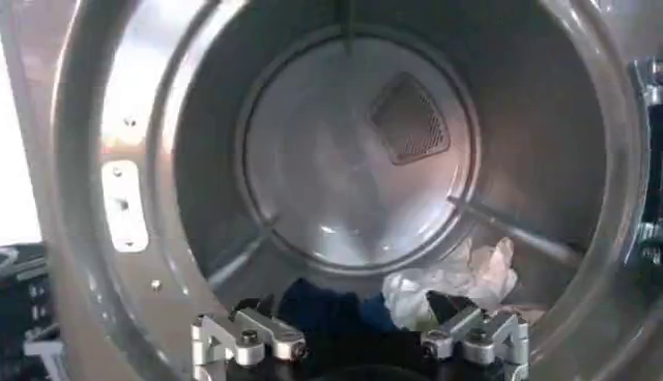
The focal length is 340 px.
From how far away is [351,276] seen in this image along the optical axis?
0.07m

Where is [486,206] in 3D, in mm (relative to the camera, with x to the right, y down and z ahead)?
(30, 2, 66)

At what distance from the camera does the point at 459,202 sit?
0.238ft

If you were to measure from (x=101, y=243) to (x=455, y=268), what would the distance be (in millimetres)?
46

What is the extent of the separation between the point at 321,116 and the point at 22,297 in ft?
0.24

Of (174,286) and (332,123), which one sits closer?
(174,286)

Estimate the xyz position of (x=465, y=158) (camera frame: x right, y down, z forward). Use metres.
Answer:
(0.028, -0.008, 0.072)

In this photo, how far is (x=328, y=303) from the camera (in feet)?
0.20

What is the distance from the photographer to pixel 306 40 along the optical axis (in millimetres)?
71

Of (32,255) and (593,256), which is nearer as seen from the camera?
(593,256)

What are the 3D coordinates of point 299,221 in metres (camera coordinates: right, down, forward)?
(-0.007, 0.006, 0.077)

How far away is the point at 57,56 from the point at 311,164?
0.06 metres

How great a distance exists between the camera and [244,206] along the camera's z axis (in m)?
0.07

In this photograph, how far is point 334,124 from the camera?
2.96 inches

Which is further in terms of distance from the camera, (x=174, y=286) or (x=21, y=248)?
(x=21, y=248)

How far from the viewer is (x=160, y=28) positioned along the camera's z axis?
24mm

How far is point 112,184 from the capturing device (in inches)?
0.99

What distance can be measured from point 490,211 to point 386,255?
0.92 inches

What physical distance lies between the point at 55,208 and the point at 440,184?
0.07 meters

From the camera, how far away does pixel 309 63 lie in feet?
0.24

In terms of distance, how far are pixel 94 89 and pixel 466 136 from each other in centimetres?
6.6
